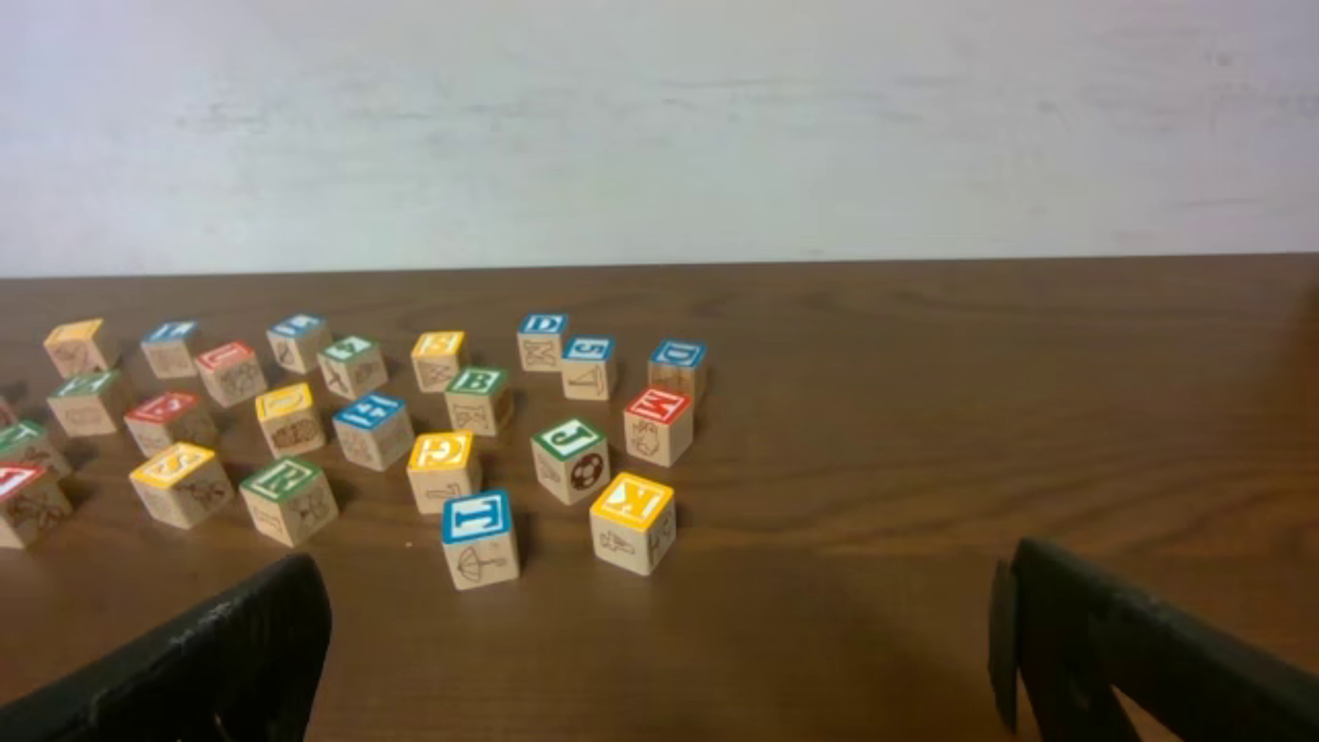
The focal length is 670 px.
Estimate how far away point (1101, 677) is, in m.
0.074
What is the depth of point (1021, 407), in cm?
40.7
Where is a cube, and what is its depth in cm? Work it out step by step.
Location: (633, 516)
Opposite edges: (616, 565), (650, 481)
Apparent span = √((650 − 616)² + (565 − 481)²) = 91 px
Physical span ≈ 4.2 cm
Depth = focal length × physical span / apparent span = 670 × 4.2 / 91 = 30.9 cm
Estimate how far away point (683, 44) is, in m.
0.522
